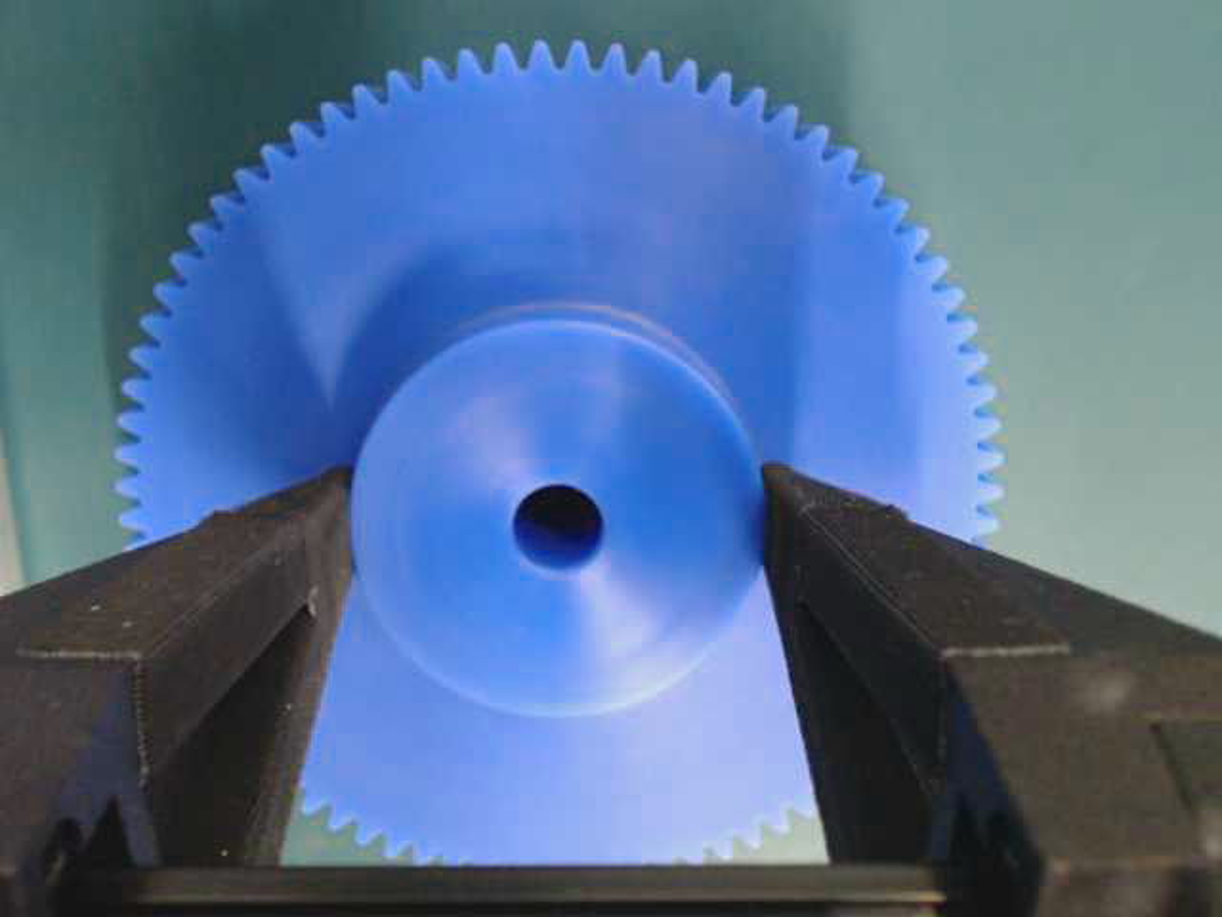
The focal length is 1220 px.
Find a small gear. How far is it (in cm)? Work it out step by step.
Pixel: (575, 270)
Opposite edges: (317, 810), (764, 108)
Span in pixels = sqrt((764 - 317)^2 + (810 - 108)^2) = 832 px
Physical span: about 12.1 cm
Distance = focal length * physical span / span in pixels = 1220 * 12.1 / 832 = 17.7 cm
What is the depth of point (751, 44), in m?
0.168
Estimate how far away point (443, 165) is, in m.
0.159
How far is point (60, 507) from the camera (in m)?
0.183
